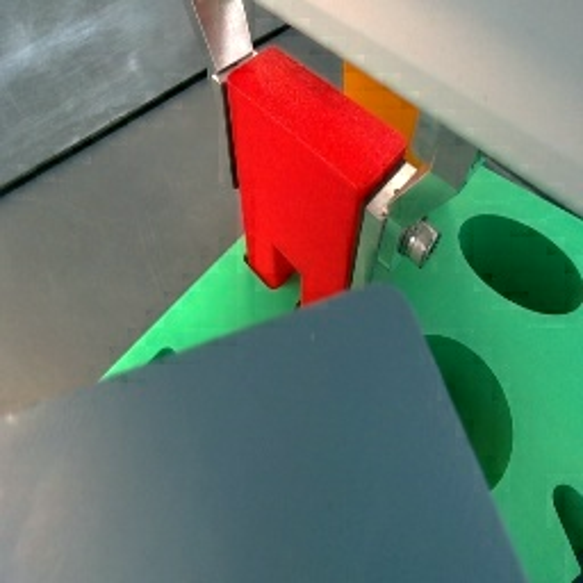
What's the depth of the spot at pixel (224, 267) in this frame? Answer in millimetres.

About 186 millimetres

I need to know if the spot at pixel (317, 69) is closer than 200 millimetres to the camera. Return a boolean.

False

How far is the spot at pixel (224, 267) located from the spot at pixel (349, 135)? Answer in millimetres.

About 95 millimetres

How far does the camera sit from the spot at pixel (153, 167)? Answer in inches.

About 12.7 inches

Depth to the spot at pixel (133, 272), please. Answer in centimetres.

About 26.7 centimetres

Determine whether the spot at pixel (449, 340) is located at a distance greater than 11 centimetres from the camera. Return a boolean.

True

